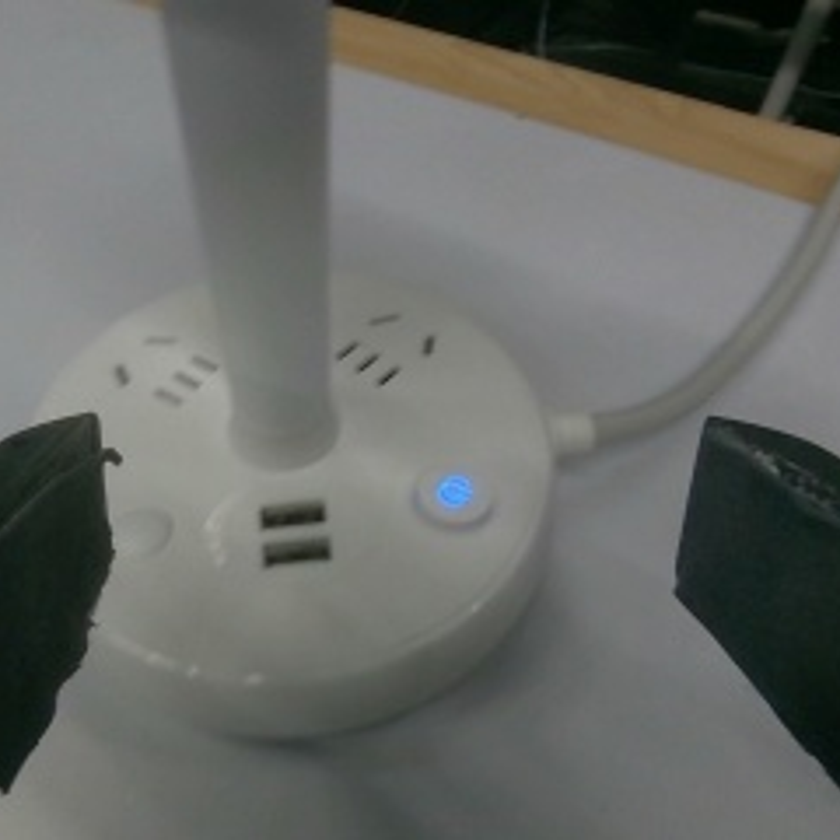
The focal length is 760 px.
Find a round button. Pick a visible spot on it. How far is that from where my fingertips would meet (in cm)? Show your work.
Where the fingertips would meet: at (376, 478), depth ≈ 11.2 cm
Round button: at (456, 495), depth ≈ 15.0 cm
Ahead = object depth - fingertip depth = 15.0 - 11.2 = 3.8 cm
Right of the fingertips ≈ 1.9 cm
Down from the fingertips ≈ 0.6 cm
Distance = sqrt(ahead^2 + right^2 + down^2) = sqrt(3.8^2 + 1.9^2 + 0.6^2) = 4.3 cm
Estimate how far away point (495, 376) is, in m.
0.174
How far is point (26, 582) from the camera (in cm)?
7.7
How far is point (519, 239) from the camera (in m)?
0.257
